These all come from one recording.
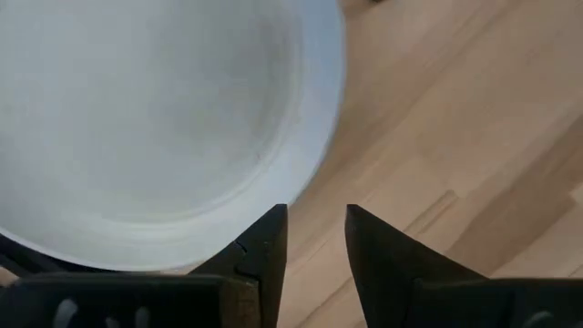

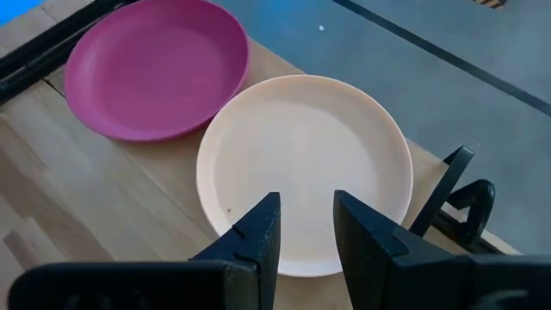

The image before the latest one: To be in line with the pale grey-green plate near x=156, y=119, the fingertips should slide 3.2 inches left.
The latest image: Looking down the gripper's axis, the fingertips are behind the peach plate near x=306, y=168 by 6.0 inches.
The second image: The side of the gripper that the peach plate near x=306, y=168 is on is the right.
